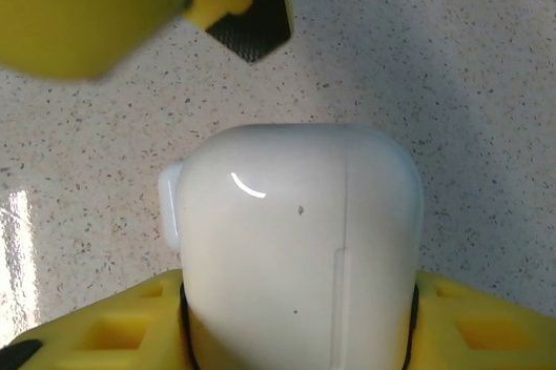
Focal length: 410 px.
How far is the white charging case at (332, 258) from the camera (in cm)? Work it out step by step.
Real size ≈ 4.0 cm
Edge pixels: (181, 258), (415, 258)
Apparent size = 415 - 181 = 234 px
Distance = focal length · real size / apparent size = 410 · 4.0 / 234 = 7.0 cm
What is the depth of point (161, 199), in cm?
25.6
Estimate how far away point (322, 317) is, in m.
0.07
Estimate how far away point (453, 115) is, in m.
0.33
